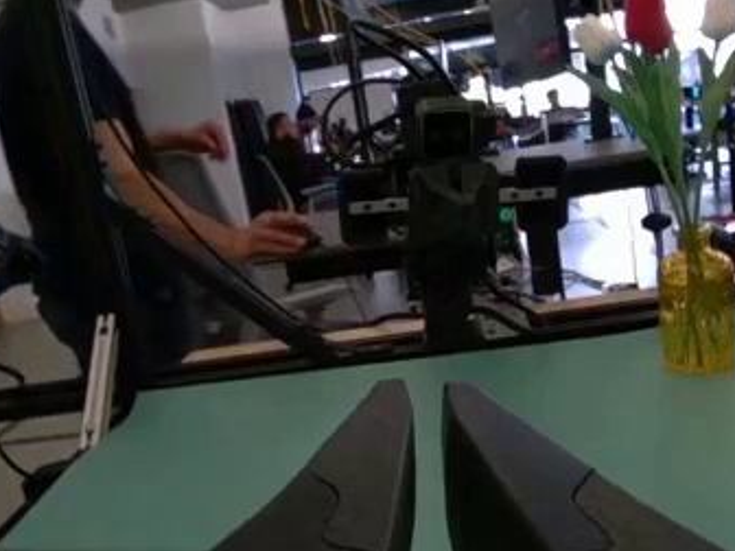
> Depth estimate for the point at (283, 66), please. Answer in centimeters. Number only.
563.6
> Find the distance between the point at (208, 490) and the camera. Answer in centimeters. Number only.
55.5
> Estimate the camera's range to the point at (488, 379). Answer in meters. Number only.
0.679
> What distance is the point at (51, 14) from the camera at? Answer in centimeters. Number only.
71.9
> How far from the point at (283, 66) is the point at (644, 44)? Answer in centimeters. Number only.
530.9
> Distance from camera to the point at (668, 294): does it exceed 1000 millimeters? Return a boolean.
false
